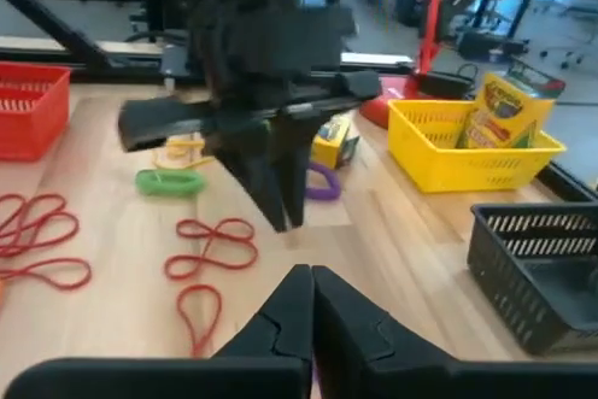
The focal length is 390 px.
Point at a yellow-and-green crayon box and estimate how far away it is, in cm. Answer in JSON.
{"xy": [511, 112], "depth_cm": 39.4}
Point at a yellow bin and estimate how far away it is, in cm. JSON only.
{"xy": [444, 168], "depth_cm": 37.2}
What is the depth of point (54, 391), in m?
0.034
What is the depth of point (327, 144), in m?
0.405
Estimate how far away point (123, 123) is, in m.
0.214
